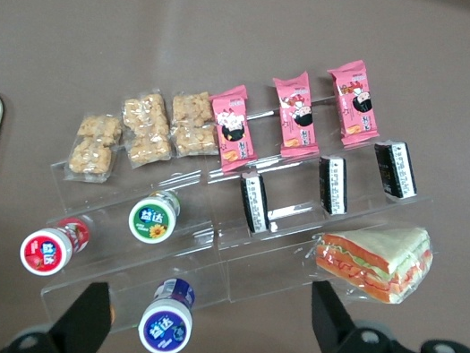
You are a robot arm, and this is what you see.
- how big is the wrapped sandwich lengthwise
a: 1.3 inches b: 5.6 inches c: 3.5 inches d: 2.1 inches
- b
